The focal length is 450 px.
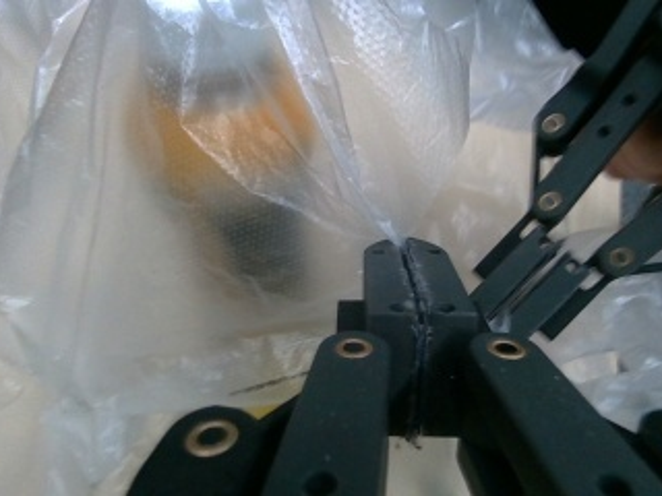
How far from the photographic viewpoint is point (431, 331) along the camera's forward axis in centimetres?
7.8

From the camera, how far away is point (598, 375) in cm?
23.4

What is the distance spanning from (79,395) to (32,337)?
1.42 inches

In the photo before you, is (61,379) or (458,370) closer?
(458,370)

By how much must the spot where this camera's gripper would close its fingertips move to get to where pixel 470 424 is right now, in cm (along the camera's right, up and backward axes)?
(0.5, -2.1, 4.1)

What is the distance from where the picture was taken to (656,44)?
0.376ft

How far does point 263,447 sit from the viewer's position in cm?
5.6

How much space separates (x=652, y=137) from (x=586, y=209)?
0.167m

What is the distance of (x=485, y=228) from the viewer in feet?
0.909

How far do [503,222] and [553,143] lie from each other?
157mm

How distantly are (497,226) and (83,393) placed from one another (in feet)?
0.794

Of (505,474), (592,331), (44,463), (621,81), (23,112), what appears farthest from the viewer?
(23,112)

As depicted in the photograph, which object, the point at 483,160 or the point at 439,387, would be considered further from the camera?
the point at 483,160

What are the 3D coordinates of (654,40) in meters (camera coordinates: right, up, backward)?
(0.087, 0.056, -0.114)

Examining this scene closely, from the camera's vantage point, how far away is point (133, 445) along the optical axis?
0.203 m

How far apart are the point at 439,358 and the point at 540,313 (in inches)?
2.34

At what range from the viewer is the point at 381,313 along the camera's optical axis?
8.0cm

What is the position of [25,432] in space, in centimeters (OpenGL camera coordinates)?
(-13.3, -8.1, -20.5)

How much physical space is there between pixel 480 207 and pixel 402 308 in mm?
221

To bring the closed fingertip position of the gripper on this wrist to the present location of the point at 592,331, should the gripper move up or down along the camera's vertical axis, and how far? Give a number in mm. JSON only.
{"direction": "down", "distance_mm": 40}

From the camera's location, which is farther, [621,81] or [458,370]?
[621,81]

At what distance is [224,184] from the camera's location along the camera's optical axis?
118 millimetres

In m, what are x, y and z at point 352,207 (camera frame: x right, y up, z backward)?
(0.006, 0.011, -0.126)

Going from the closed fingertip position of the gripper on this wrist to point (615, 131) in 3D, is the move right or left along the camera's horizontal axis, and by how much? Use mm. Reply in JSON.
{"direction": "right", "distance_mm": 63}

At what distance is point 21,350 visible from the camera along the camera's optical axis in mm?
219

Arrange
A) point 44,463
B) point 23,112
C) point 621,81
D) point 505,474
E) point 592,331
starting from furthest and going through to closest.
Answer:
point 23,112, point 592,331, point 44,463, point 621,81, point 505,474

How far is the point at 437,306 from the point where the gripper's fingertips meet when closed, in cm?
3.2
